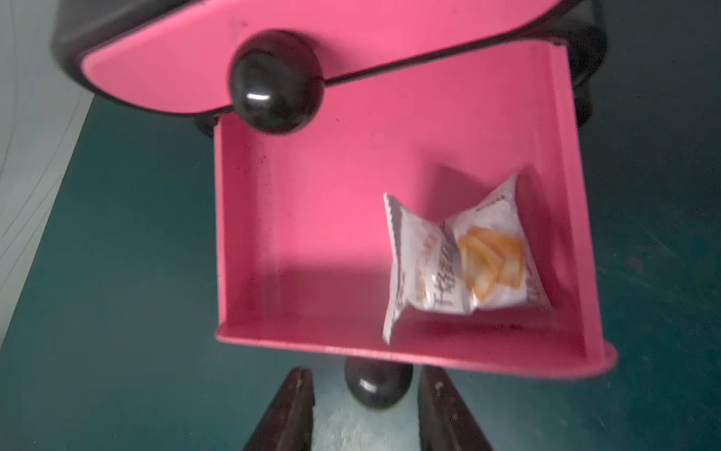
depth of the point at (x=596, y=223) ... 203 millimeters
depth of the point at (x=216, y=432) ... 302 millimeters
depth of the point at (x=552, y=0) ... 92 millimeters
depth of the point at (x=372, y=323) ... 168 millimeters
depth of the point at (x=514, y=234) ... 137 millimeters
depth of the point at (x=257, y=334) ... 172 millimeters
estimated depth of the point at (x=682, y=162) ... 190 millimeters
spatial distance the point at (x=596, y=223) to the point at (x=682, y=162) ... 50 millimeters
